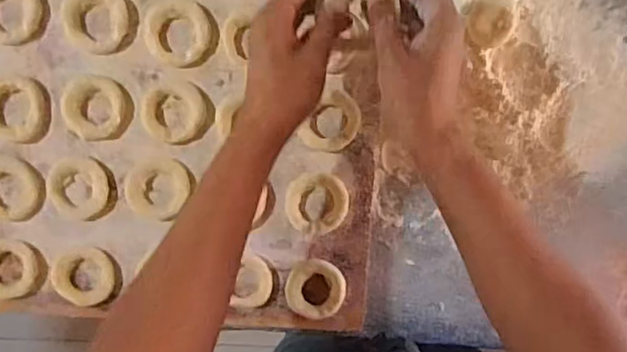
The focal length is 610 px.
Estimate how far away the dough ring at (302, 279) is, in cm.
65.1
